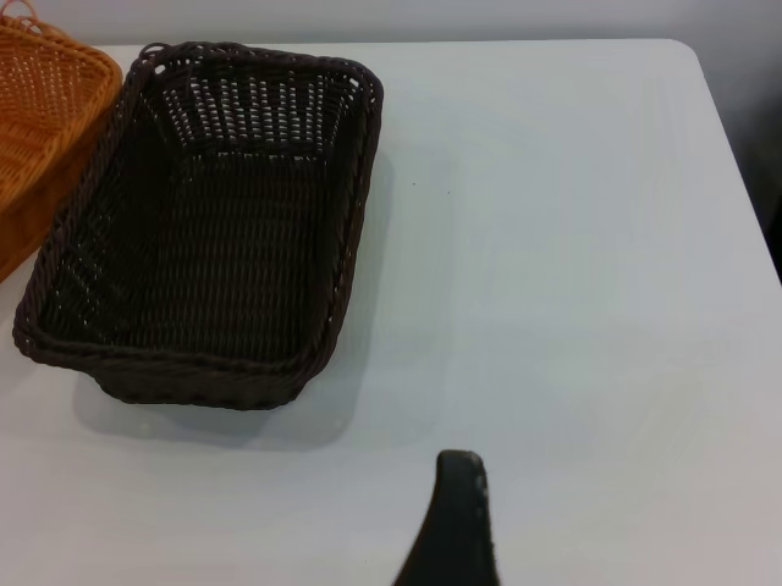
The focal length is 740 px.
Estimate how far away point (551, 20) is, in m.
0.774
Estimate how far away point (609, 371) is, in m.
0.534
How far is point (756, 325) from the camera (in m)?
0.554
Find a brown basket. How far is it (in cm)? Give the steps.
Location: (191, 281)
Edges: (70, 200), (355, 252)
Apparent span = √((355 - 70)² + (252 - 200)²) = 290 px
Actual span ≈ 20.8 cm
Distance = focal length × actual span / apparent span = 740 × 20.8 / 290 = 53.1 cm
